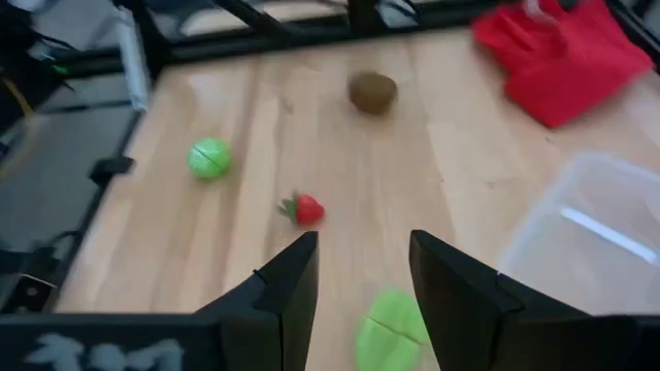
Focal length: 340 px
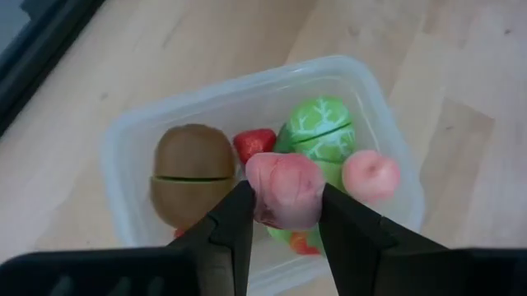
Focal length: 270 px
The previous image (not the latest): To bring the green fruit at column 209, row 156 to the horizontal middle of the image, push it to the right.
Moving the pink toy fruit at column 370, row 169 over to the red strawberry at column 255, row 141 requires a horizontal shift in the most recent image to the left.
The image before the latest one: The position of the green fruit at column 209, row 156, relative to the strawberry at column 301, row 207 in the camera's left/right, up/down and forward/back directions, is 4.5 inches to the left, 2.3 inches up and 1.9 inches forward.
